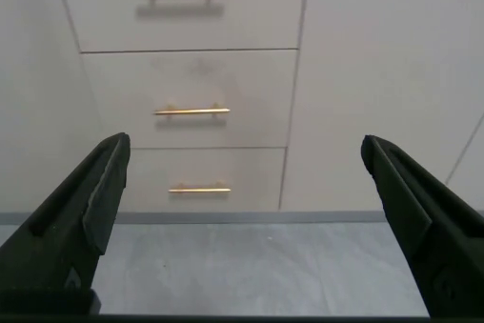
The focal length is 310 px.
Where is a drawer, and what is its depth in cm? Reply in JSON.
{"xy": [242, 17], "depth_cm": 52.1}
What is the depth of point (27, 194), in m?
0.848
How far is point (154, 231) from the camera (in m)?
0.847
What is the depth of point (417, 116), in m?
0.635
